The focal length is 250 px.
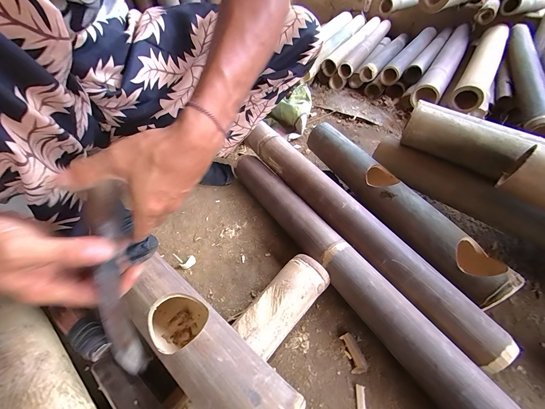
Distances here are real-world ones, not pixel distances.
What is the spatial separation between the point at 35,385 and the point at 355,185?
565mm

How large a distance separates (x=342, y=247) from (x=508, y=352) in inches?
9.50

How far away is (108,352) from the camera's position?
341 mm

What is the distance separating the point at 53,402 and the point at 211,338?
0.602ft

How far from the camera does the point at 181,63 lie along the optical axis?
16.62 inches

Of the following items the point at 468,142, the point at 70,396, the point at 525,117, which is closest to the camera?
the point at 70,396

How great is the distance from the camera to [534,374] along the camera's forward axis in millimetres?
359

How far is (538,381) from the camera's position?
1.163 feet

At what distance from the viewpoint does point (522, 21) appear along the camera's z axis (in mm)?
917

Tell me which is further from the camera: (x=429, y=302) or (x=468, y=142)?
(x=468, y=142)

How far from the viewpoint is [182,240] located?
51.7 centimetres

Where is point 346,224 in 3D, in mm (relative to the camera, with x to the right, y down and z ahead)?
(130, 34, 449)

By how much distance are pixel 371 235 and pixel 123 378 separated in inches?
15.87

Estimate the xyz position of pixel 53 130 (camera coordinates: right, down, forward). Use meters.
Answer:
(-0.181, -0.061, 0.211)

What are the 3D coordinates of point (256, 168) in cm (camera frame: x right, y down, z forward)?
(-3.5, -8.1, 56.6)

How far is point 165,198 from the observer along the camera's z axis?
9.57 inches

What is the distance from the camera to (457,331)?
13.65 inches

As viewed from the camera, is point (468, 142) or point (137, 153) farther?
point (468, 142)

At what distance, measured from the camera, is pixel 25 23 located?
0.160m

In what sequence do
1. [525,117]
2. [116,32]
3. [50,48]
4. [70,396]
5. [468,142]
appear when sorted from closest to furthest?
[50,48]
[70,396]
[116,32]
[468,142]
[525,117]

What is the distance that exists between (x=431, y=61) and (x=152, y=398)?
1.085 m

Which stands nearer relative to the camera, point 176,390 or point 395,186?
point 176,390
